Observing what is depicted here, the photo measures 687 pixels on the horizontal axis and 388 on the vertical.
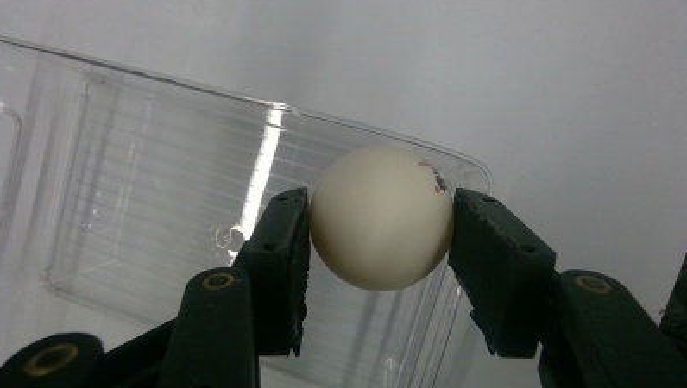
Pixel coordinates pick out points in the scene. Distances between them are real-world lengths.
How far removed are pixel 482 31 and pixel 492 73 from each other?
25 mm

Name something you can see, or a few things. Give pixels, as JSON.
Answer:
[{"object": "clear tray", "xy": [156, 202]}]

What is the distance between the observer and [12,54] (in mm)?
268

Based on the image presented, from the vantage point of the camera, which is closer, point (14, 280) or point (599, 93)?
point (599, 93)

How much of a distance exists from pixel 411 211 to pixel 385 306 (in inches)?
6.51

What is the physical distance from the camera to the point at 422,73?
224 mm

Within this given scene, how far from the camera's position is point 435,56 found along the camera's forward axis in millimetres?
223

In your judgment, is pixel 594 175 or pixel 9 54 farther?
pixel 9 54

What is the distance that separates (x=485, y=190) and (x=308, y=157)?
0.110 meters

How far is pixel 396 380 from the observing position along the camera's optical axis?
23.5 centimetres

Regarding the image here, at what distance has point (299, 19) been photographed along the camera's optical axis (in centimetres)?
23.4

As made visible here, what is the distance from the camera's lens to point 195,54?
9.70 inches

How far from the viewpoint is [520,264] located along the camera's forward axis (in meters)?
0.067

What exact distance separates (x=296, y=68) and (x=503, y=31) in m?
0.125

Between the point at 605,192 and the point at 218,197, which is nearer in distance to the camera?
the point at 605,192

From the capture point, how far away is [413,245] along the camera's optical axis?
8.1 cm

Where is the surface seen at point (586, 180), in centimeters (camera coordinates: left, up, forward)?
(-14.0, 0.8, 21.2)

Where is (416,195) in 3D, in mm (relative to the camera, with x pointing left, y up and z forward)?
(-16, 0, 84)
